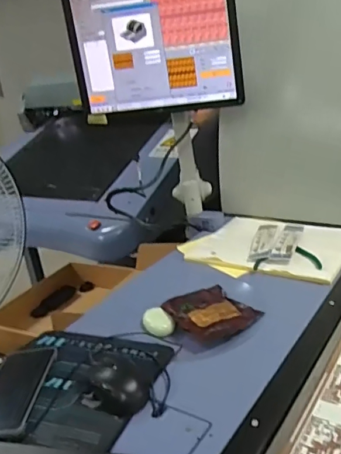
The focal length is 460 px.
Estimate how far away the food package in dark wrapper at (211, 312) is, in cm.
77.7
